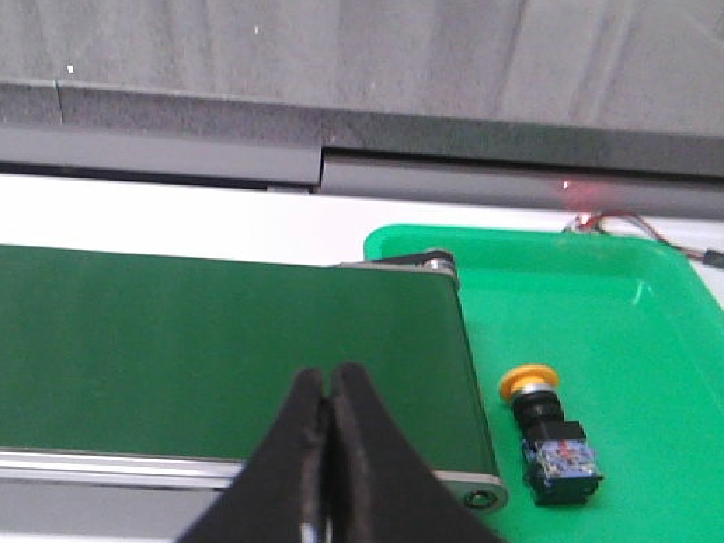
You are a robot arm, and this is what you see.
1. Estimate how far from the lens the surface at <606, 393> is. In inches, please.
19.2 in
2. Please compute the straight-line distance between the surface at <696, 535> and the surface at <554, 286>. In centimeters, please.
21.0 cm
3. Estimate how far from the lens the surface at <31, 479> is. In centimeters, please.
32.6 cm
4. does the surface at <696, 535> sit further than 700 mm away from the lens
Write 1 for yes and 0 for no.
0
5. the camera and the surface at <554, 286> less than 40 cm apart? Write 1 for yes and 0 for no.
0
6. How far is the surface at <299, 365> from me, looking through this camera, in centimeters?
38.1 cm
